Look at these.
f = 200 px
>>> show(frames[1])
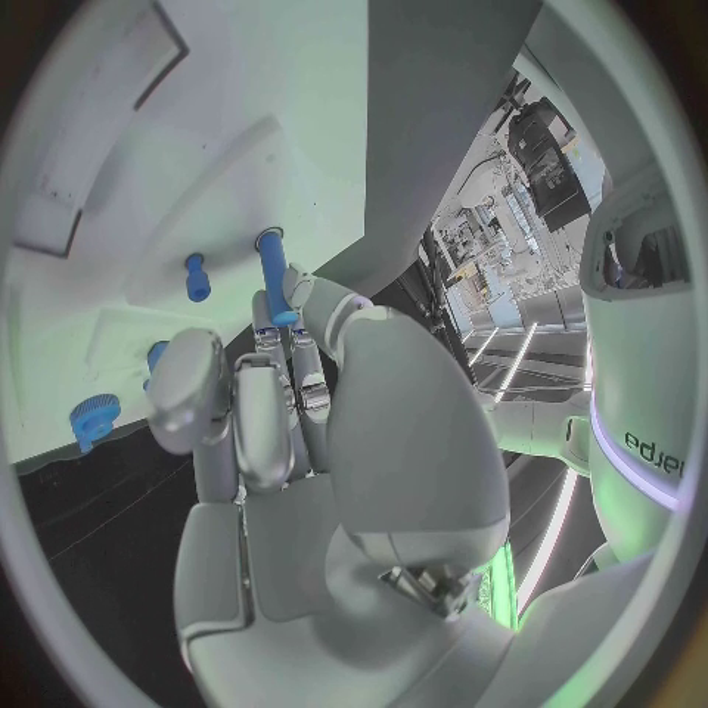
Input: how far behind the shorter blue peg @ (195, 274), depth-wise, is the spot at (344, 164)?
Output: The difference in camera distance, the spot at (344, 164) minus the shorter blue peg @ (195, 274), is 0.026 m.
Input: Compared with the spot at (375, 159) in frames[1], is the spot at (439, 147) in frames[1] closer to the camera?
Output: no
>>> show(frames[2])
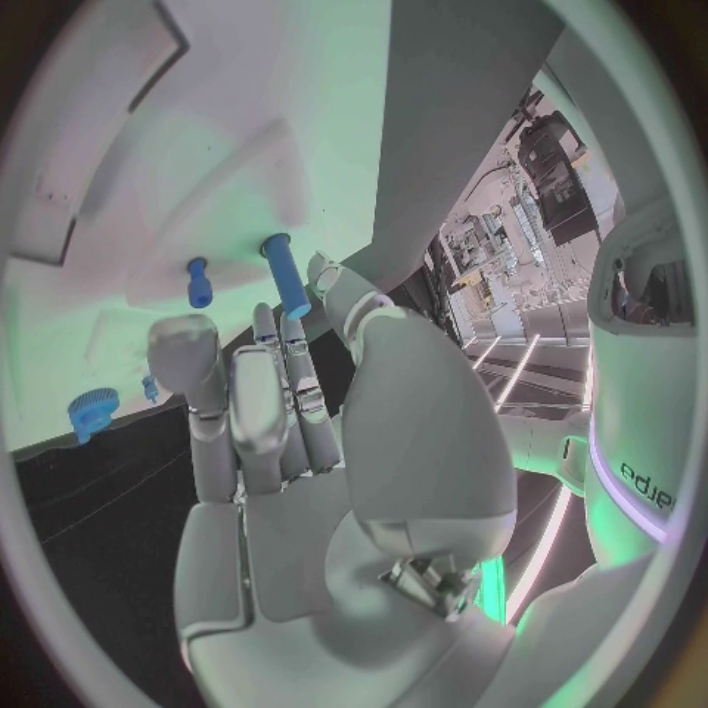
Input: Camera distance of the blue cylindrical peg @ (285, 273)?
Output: The blue cylindrical peg @ (285, 273) has a depth from the camera of 0.113 m.
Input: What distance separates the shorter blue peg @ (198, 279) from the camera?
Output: Along the camera's viewing axis, the shorter blue peg @ (198, 279) is 0.083 m out.
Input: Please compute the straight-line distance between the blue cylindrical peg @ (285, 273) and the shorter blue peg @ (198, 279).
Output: The segment joining the blue cylindrical peg @ (285, 273) and the shorter blue peg @ (198, 279) has a length of 0.050 m.
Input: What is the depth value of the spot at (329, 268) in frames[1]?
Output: The camera sees the spot at (329, 268) in frames[1] at a depth of 0.249 m.
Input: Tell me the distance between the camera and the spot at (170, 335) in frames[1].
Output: By my estimate, the spot at (170, 335) in frames[1] is 0.126 m from the camera.
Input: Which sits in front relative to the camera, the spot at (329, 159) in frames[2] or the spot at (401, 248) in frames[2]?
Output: Comparing the spot at (329, 159) in frames[2] with the spot at (401, 248) in frames[2], the nearer to the camera is the spot at (329, 159) in frames[2].
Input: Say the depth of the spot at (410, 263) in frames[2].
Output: The spot at (410, 263) in frames[2] appears at a camera distance of 0.454 m.
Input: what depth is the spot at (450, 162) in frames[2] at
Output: From the lens, the spot at (450, 162) in frames[2] is about 0.144 m away.
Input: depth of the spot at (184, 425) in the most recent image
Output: The z-distance from the camera to the spot at (184, 425) in the most recent image is 0.643 m.
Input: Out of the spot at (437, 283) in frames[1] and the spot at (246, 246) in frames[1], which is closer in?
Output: Between the spot at (437, 283) in frames[1] and the spot at (246, 246) in frames[1], the lens is nearest to the spot at (246, 246) in frames[1].
